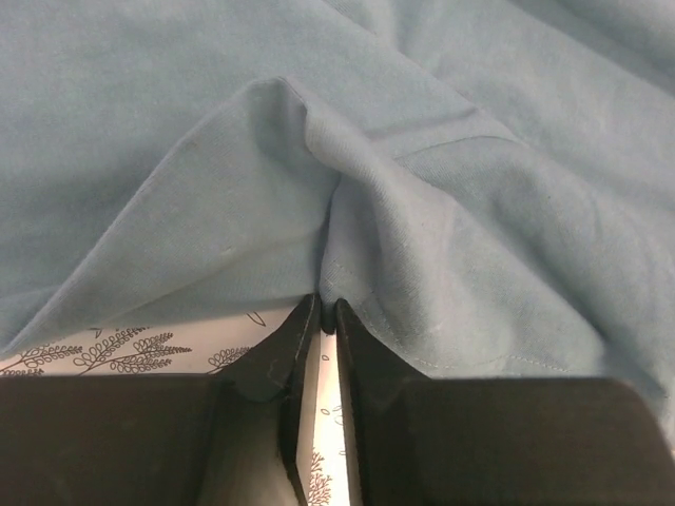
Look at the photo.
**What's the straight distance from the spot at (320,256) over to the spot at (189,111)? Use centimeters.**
6.4 cm

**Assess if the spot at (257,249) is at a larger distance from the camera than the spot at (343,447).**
no

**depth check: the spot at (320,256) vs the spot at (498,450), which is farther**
the spot at (320,256)

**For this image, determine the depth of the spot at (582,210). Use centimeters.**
14.5 cm

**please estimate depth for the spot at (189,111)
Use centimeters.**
13.2 cm

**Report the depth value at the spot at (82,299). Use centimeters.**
12.3 cm

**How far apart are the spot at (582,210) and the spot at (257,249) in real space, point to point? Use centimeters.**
11.4 cm

